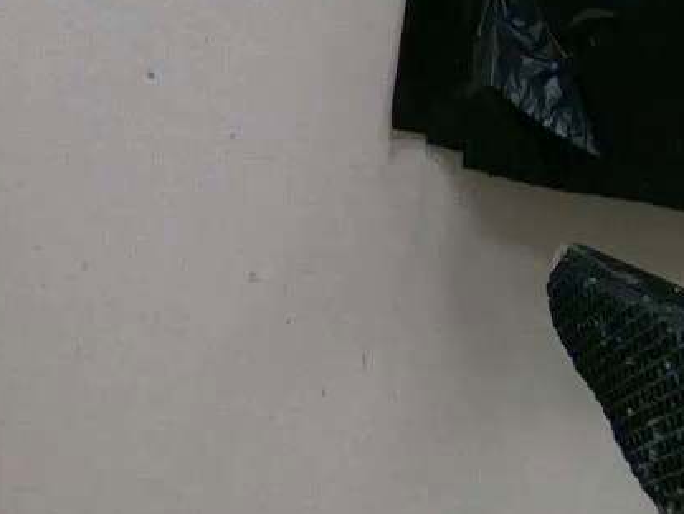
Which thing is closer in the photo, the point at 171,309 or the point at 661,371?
the point at 661,371

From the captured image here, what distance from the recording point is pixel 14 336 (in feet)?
1.666

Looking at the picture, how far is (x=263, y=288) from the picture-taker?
0.526m

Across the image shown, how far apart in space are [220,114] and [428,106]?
0.124 meters

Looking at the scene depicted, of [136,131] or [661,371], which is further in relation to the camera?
[136,131]

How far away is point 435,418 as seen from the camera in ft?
1.852

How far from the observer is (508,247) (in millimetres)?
544

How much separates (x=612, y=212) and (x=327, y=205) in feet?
0.574

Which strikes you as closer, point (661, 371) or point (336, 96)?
point (661, 371)

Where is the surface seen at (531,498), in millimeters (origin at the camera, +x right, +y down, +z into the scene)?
(122, 121, 588)

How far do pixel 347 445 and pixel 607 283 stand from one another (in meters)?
0.449

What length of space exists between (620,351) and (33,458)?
1.598 ft

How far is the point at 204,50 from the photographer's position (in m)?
0.486

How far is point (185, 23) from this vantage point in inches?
18.94

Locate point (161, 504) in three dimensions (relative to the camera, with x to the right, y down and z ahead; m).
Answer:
(-0.123, 0.128, 0.550)

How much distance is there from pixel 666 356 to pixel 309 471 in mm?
466

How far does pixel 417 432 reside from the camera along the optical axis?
0.565 m

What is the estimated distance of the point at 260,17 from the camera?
19.18 inches

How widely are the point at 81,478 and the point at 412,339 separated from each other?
23.2 cm

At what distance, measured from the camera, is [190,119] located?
19.46 inches

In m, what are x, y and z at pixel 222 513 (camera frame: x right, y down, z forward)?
(-0.082, 0.132, 0.557)
